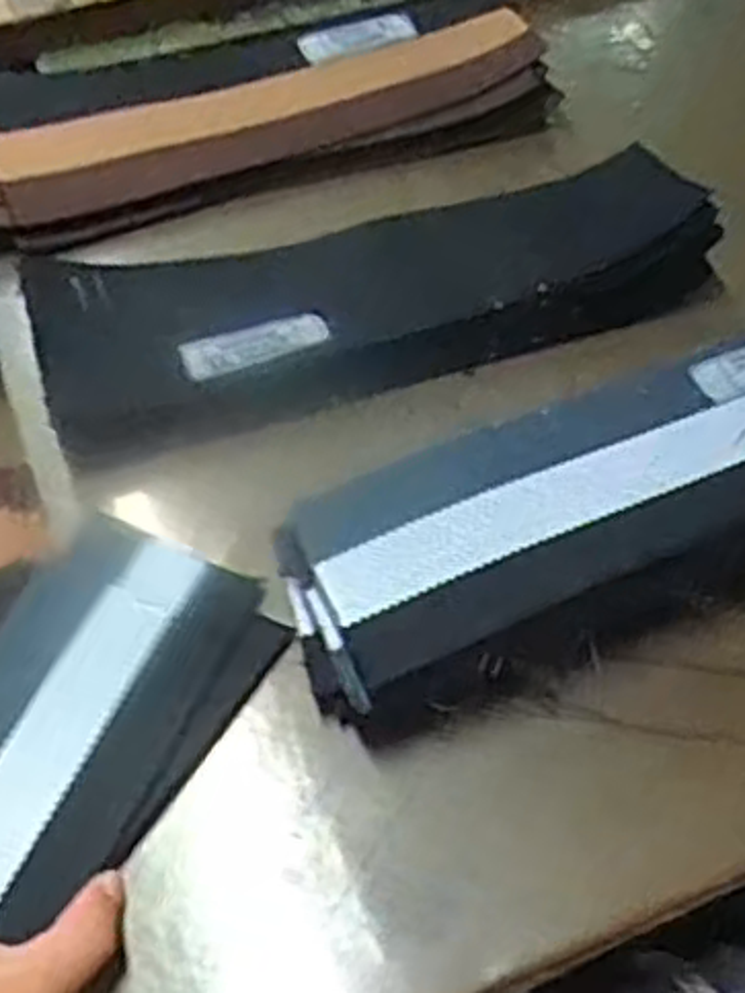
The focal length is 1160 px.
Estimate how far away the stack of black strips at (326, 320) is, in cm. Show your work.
Edge pixels: (35, 360), (723, 227)
Real size ≈ 31.2 cm
Size in the image = √((723 − 35)² + (360 − 227)²) = 701 px
Depth = focal length × real size ÷ size in the image = 1160 × 31.2 ÷ 701 = 51.6 cm
